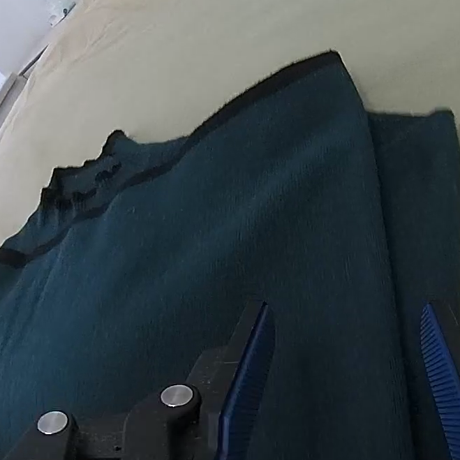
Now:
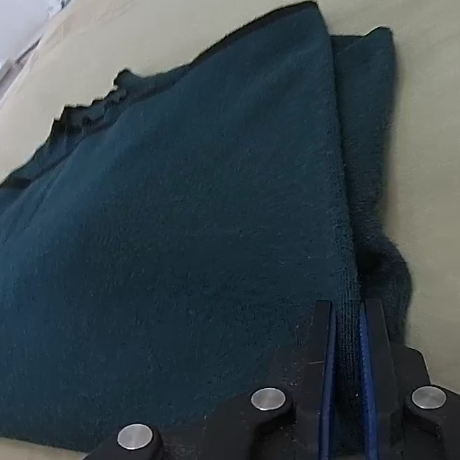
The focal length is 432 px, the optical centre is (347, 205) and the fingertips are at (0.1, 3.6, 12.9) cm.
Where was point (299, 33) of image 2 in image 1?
[323, 104]
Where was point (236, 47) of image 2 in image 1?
[244, 119]
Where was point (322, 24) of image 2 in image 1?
[352, 90]
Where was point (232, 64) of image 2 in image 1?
[240, 146]
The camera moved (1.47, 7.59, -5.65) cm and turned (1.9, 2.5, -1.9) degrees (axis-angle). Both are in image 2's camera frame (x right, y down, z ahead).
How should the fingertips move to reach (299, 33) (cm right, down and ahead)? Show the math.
Same point in image 1: (323, 104)
Lens distortion: too large to triangulate
Depth ≈ 28.1 cm
Right of the camera ≈ -3.3 cm
Down from the camera ≈ -11.9 cm
From the fingertips = (right, down, depth) − fingertips = (-3.3, -11.9, 28.1) − (0.1, 3.6, 12.9) = (-3.4, -15.5, 15.2) cm
Would closing now pinch that exact spot? no
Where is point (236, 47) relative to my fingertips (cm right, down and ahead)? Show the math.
Same point in image 1: (244, 119)
Lens distortion: too large to triangulate
Depth ≈ 29.9 cm
Right of the camera ≈ -8.2 cm
Down from the camera ≈ -11.8 cm
From the fingertips = (right, down, depth) − fingertips = (-8.2, -11.8, 29.9) − (0.1, 3.6, 12.9) = (-8.3, -15.4, 17.0) cm
Would closing now pinch that exact spot? no
